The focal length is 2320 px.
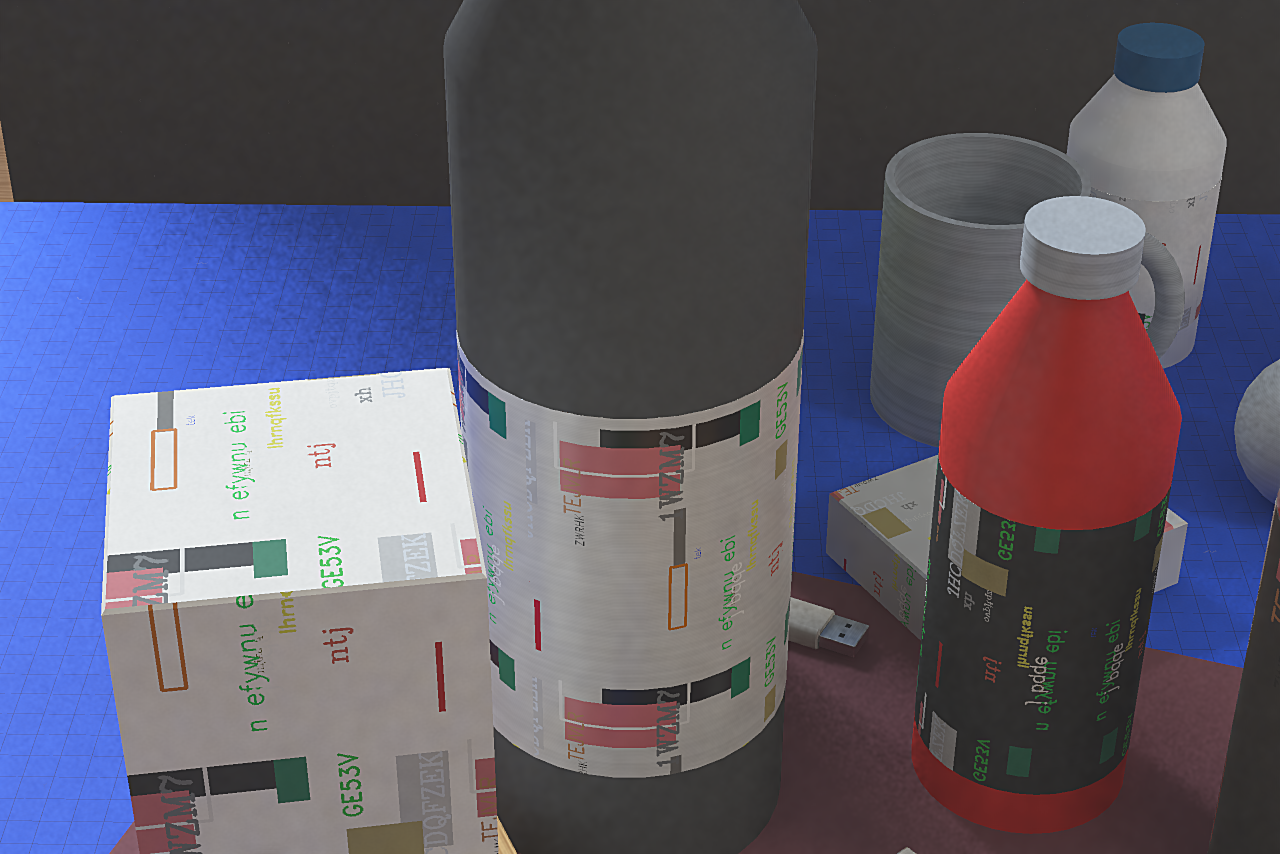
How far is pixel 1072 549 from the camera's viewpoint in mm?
601

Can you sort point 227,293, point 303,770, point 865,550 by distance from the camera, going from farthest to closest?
1. point 227,293
2. point 865,550
3. point 303,770

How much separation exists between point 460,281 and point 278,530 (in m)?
0.130

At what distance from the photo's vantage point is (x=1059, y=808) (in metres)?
0.654

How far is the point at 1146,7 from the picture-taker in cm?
108.0

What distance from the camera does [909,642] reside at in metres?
0.728

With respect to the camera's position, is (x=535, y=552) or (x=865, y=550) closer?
(x=535, y=552)

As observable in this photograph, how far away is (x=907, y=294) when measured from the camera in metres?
0.798

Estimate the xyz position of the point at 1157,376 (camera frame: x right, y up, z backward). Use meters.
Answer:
(0.133, 0.013, -0.598)

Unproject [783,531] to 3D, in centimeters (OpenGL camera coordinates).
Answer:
(3.7, -2.7, -60.4)

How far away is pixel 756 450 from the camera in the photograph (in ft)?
1.885

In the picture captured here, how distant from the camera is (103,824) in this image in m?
0.663

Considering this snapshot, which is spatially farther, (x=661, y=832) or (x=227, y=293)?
(x=227, y=293)

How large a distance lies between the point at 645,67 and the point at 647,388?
0.080 metres

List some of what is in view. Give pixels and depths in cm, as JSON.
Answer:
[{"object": "bottle", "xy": [1046, 535], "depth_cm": 60.0}]

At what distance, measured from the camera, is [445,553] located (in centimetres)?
44.6

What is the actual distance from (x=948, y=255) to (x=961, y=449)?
0.610ft
